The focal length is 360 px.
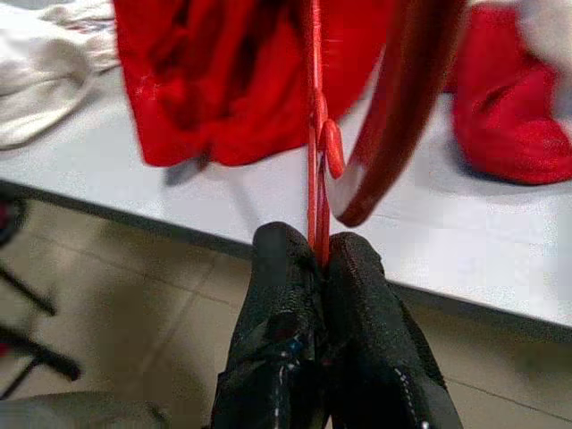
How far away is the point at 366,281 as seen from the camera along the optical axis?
0.069 m

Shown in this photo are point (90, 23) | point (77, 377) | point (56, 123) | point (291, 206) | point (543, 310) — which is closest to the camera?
point (543, 310)

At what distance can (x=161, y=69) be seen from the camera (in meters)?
0.189

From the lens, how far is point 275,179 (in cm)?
21.4

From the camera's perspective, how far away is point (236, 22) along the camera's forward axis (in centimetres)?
18.3

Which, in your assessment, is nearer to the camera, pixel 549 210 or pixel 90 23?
pixel 549 210

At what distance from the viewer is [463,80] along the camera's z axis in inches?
9.55

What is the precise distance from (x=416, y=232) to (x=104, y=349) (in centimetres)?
93.9

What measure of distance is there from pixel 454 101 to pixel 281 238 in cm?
21.4

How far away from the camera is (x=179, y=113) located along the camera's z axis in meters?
0.199

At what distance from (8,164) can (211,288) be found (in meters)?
0.759

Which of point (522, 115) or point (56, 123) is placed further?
point (56, 123)

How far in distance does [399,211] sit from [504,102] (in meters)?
0.092

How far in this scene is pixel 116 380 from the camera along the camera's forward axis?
2.765 ft

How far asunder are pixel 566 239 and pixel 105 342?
992mm

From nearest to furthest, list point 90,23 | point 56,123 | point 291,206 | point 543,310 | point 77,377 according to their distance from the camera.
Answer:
1. point 543,310
2. point 291,206
3. point 56,123
4. point 90,23
5. point 77,377

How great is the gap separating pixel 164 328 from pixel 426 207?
2.850 feet

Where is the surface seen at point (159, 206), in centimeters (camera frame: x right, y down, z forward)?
(-7.4, -0.2, 20.7)

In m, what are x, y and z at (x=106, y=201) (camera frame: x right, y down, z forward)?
(-0.108, -0.005, 0.213)

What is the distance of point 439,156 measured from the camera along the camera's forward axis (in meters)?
0.218

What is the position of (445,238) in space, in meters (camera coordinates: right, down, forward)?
(0.080, 0.014, 0.181)

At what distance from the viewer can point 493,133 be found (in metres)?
0.199

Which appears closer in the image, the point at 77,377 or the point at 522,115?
the point at 522,115
